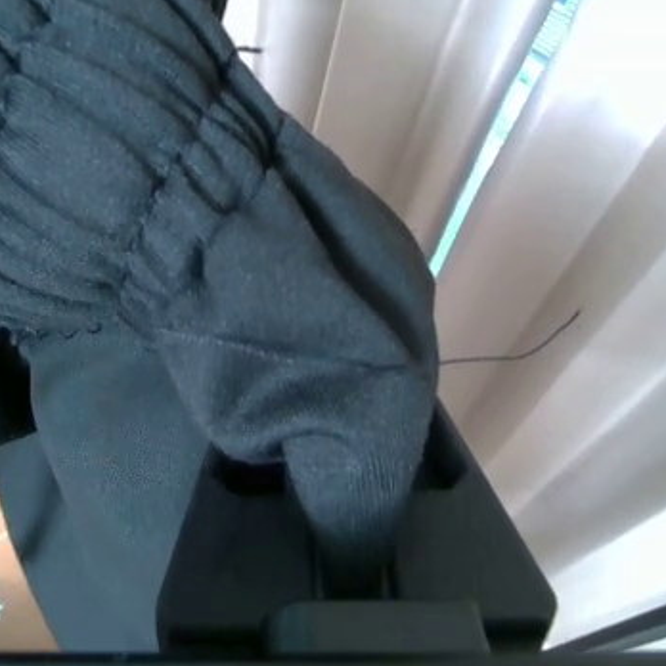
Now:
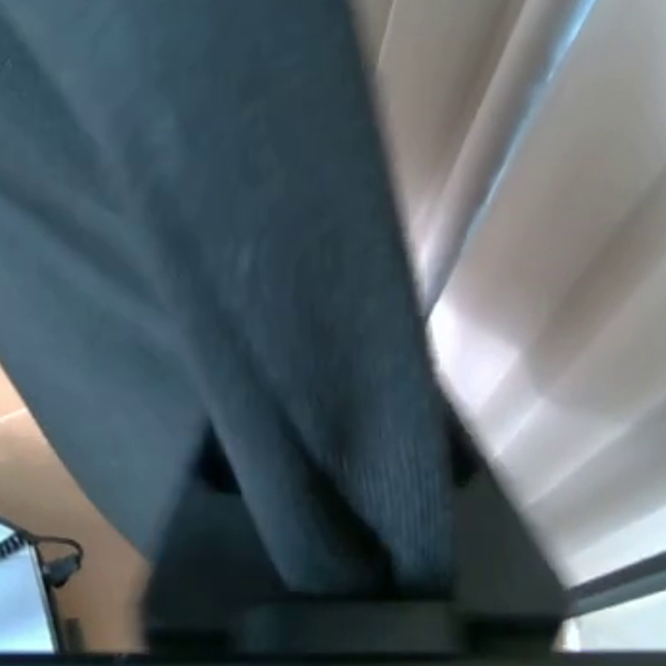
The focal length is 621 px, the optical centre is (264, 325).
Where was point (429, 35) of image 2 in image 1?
[351, 148]
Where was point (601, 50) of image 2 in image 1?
[519, 173]
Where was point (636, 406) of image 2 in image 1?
[581, 446]
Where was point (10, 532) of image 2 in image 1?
out of view
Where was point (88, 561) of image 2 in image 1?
out of view
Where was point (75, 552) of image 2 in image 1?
out of view
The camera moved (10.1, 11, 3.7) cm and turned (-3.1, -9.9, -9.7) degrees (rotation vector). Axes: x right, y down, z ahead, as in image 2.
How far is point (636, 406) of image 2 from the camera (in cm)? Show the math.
Match in image 1: (581, 446)
Lens distortion: small
Without the rotation = (581, 446) rotated by (3.1, 9.9, 9.7) degrees = (699, 489)
Disparity in y = 489 - 406 = 83 px
Pixels from centre = 489 - 325 = 164 px
Depth = (focal length * move down - pixels from centre * move ahead) / disparity = (621 * 11 - 164 * 3.7) / 83 = (6831 - 606.8) / 83 = 6224.2 / 83 = 75.0 cm
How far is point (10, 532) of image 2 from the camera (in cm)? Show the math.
Match in image 1: out of view, so can't triangulate
Depth by eye: about 90.4 cm
